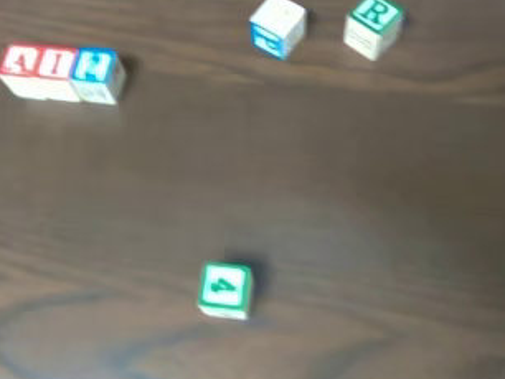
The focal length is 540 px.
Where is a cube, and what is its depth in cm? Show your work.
Pixel: (278, 22)
Edges: (265, 49), (291, 2)
Apparent span = √((291 − 265)² + (49 − 2)²) = 54 px
True span ≈ 3.9 cm
Distance = focal length × true span / apparent span = 540 × 3.9 / 54 = 39.0 cm
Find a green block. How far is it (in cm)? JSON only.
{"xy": [377, 14], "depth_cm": 38.7}
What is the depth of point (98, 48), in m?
0.41
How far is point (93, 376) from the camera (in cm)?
36.3
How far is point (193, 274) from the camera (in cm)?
37.6
